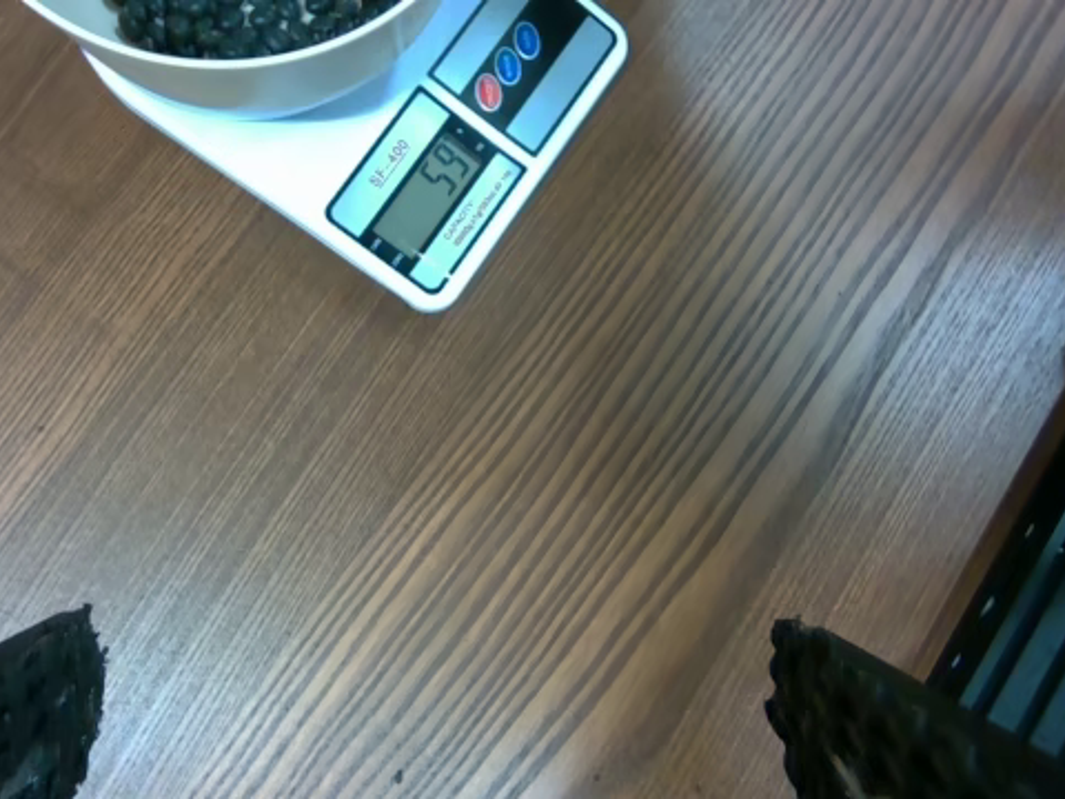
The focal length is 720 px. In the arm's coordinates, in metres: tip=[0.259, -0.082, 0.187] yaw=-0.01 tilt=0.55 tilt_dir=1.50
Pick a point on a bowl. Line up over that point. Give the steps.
Bowl: at (265, 87)
Spot straight below the gripper: (429, 531)
Offset right in the picture ≈ -0.053 m
Offset up in the picture ≈ 0.139 m
Picture right, in the arm's axes = (cos(yaw), sin(yaw)) = (cos(-0.01), sin(-0.01)) = (1.000, -0.010)
Picture up, in the arm's axes = (-sin(yaw), cos(yaw)) = (0.010, 1.000)
Move = offset right × picture right + offset up × picture up = -0.053 × (1.000, -0.010) + 0.139 × (0.010, 1.000) = (-0.052, 0.140) m
Target = tip + move = (0.259, -0.082) + (-0.052, 0.140) = (0.207, 0.058) m
Distance to move = √((-0.052)² + 0.140²) = 0.149 m
Already lined up (within 0.02 m)? 0.149 ≥ 0.02, so no
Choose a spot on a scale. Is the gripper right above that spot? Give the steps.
Scale: at (402, 169)
Spot straight below the gripper: (429, 531)
Offset right in the picture ≈ -0.013 m
Offset up in the picture ≈ 0.143 m
Picture right, in the arm's axes = (cos(yaw), sin(yaw)) = (cos(-0.01), sin(-0.01)) = (1.000, -0.010)
Picture up, in the arm's axes = (-sin(yaw), cos(yaw)) = (0.010, 1.000)
Move = offset right × picture right + offset up × picture up = -0.013 × (1.000, -0.010) + 0.143 × (0.010, 1.000) = (-0.012, 0.143) m
Target = tip + move = (0.259, -0.082) + (-0.012, 0.143) = (0.247, 0.061) m
Distance to move = √((-0.012)² + 0.143²) = 0.144 m
Lined up (within 0.02 m)? 0.144 ≥ 0.02, so no
